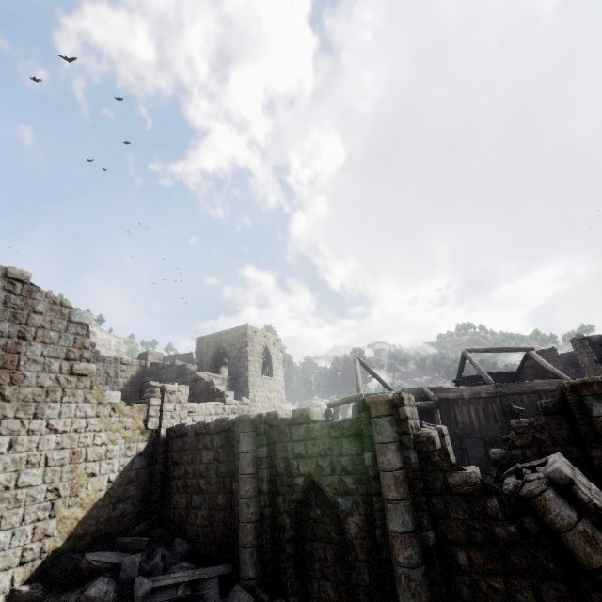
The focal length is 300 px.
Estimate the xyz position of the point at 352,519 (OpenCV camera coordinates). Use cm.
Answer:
(135, 577, 794)

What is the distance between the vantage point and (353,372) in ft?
216

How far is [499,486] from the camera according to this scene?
10312 mm

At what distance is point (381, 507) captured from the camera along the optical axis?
24.5 ft

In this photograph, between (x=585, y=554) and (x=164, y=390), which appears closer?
(x=585, y=554)

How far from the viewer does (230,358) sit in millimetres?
26234

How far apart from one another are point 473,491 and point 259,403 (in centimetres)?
2029

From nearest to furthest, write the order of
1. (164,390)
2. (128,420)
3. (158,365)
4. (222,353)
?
(128,420), (164,390), (158,365), (222,353)

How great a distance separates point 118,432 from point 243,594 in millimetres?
6869

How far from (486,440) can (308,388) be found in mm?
60423

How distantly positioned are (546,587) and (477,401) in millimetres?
16310

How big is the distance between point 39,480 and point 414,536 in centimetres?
1071

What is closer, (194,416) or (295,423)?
(295,423)

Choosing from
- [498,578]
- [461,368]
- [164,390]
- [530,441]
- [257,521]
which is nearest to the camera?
[498,578]

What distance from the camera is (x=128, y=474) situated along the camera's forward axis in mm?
11141

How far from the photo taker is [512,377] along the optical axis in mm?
27125

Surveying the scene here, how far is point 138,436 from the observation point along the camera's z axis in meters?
11.9

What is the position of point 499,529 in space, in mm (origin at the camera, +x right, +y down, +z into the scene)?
(4232, 4875, 6434)

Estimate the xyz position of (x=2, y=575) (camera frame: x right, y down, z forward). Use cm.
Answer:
(-789, 724, 795)

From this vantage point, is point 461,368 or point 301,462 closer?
point 301,462

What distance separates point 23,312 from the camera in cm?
991

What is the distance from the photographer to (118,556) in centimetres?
906

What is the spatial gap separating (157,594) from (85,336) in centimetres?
843
